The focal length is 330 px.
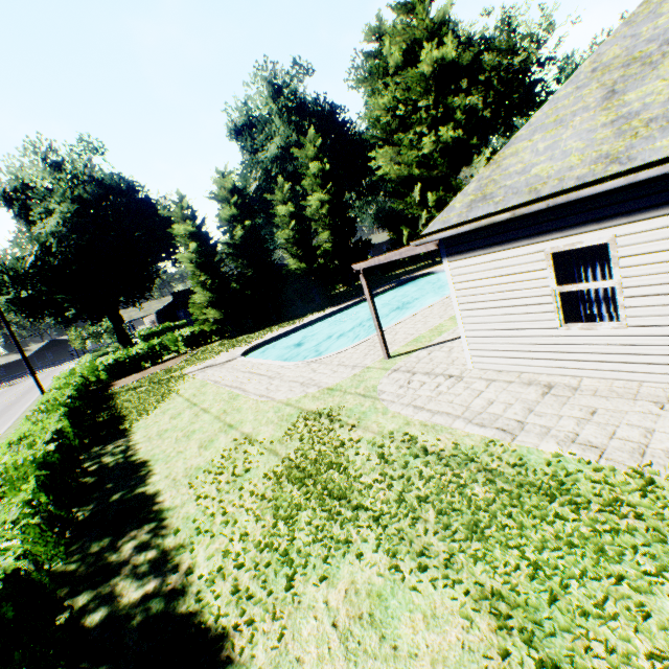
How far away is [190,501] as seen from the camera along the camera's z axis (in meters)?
6.48

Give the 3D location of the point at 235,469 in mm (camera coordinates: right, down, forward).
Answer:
(-2098, 2875, 7105)

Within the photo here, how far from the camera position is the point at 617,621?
9.12 ft

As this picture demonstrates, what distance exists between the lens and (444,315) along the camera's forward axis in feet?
46.0

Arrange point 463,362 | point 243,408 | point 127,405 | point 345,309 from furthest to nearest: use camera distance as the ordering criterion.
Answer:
point 345,309
point 127,405
point 243,408
point 463,362

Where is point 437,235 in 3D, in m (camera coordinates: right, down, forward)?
(2.19, -2.10, 7.12)

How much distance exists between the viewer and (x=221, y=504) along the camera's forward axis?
6.08 meters

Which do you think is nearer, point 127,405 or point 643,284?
point 643,284

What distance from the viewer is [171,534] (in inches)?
224

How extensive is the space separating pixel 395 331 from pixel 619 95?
9.47 m

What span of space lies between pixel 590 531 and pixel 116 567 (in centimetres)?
664

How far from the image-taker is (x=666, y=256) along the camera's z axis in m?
4.91

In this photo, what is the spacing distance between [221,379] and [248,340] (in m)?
9.15

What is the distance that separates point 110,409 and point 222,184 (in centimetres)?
2040

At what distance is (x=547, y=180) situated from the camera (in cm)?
567

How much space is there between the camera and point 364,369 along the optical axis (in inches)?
420

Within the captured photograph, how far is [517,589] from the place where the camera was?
10.6ft

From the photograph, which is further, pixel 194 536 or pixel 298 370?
pixel 298 370

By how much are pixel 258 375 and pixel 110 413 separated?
7582mm

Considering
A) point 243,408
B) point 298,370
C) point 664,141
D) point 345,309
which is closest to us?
point 664,141

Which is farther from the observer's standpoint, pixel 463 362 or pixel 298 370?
pixel 298 370

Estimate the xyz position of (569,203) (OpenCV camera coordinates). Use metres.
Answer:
(3.89, -2.18, 5.55)

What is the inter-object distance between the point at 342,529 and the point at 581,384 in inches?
199
